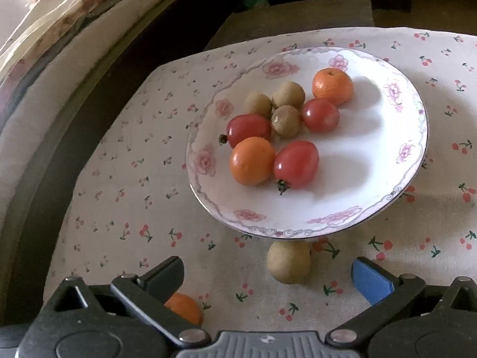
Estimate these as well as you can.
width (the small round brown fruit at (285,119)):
23 millimeters
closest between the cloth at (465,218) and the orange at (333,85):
The cloth
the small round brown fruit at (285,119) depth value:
187 millimeters
